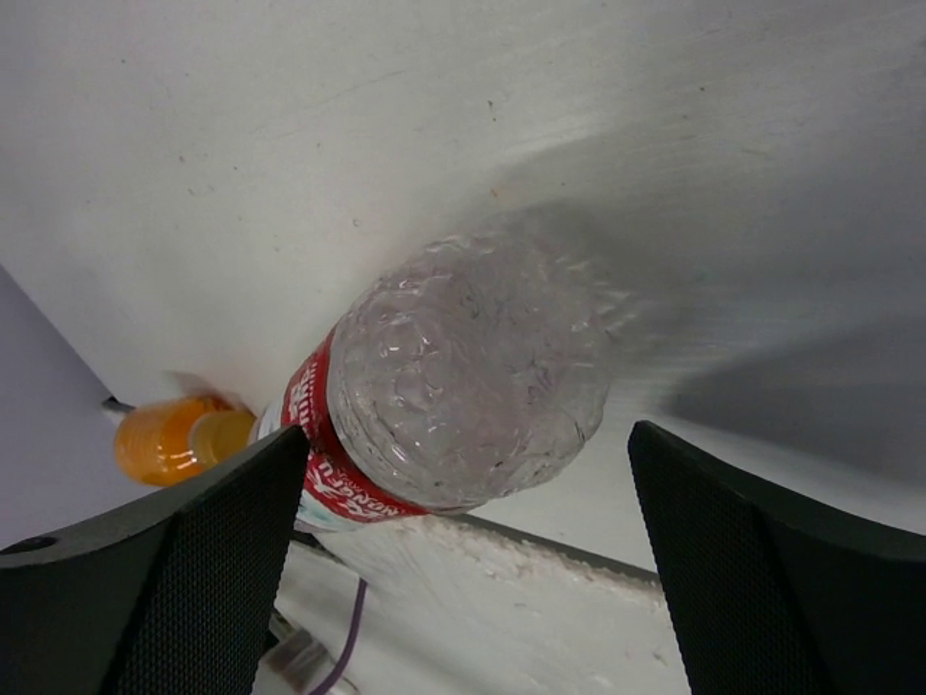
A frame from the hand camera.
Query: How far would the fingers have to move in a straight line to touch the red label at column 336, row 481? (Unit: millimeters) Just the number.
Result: 37
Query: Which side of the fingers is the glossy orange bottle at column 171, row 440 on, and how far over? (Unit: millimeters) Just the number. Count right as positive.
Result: -193
